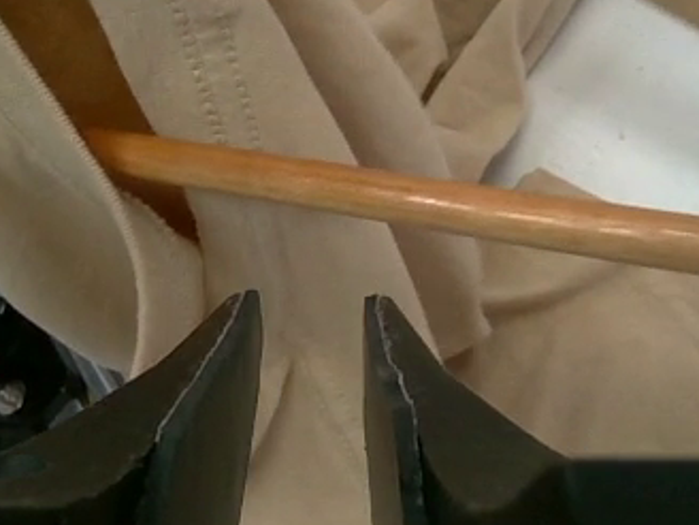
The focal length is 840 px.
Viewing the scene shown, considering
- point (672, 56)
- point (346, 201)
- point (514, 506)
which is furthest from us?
point (672, 56)

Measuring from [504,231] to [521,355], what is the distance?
188 millimetres

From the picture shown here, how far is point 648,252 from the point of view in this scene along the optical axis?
0.138 m

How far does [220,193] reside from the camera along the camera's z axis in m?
0.176

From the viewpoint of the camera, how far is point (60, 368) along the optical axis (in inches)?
17.65

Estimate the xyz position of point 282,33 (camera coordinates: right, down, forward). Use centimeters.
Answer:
(-1.4, -4.7, 16.7)

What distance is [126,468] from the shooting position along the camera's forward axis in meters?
0.073

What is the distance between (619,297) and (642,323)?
1.4 centimetres

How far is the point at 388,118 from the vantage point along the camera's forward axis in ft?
0.631

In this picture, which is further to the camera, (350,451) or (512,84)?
(512,84)

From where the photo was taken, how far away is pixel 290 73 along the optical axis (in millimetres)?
170

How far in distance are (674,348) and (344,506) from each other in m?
0.151

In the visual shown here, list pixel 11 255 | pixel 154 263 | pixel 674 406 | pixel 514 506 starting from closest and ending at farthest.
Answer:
pixel 514 506 < pixel 154 263 < pixel 11 255 < pixel 674 406

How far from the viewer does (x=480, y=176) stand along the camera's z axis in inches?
14.24

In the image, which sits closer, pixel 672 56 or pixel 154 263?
pixel 154 263

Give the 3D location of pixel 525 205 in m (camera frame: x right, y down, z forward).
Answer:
(0.031, -0.010, 0.148)

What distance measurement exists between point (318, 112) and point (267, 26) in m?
0.022

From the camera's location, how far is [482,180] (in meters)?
0.374

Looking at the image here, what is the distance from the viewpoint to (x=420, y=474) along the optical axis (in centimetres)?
7.8

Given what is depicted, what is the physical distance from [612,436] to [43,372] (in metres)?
0.299

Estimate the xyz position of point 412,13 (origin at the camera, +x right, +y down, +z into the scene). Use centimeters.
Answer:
(3.1, -12.1, 40.1)

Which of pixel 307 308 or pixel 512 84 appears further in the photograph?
pixel 512 84

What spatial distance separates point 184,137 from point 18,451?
3.92 inches
